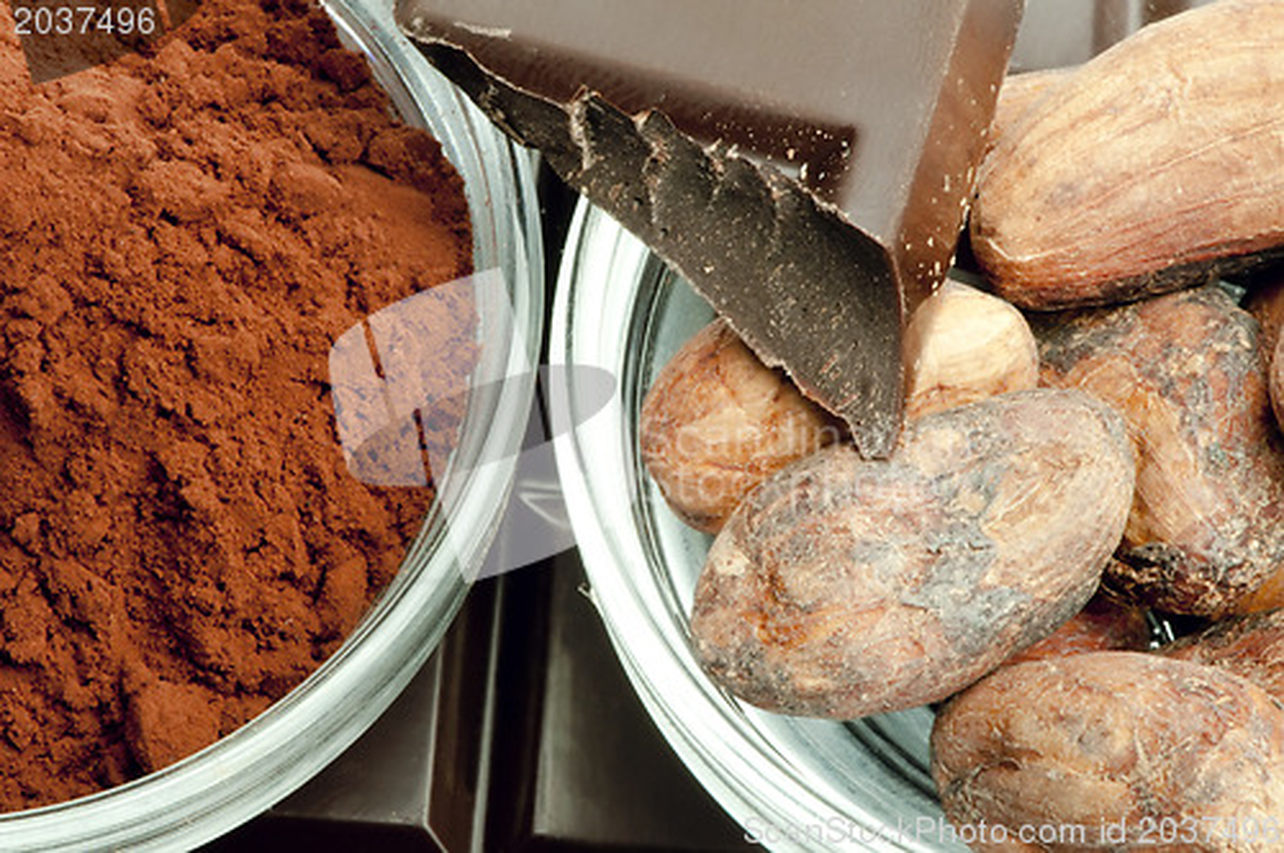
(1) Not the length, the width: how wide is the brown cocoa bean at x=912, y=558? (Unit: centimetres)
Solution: 1.3
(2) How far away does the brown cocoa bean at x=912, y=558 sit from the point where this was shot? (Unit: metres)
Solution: 0.096
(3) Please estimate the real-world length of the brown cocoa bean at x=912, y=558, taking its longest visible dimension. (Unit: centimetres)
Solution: 2.3
